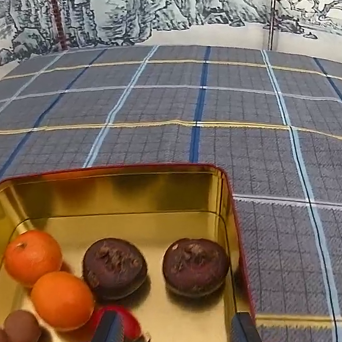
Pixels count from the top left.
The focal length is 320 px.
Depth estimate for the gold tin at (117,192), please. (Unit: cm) About 23.6 cm.
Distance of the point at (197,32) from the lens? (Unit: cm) Around 69.4 cm.
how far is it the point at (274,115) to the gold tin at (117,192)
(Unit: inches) 9.2 in or so.
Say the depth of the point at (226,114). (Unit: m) It's roughly 0.374 m from the lens.
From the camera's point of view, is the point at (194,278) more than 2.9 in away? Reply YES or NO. YES
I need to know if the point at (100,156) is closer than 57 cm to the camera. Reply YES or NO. YES
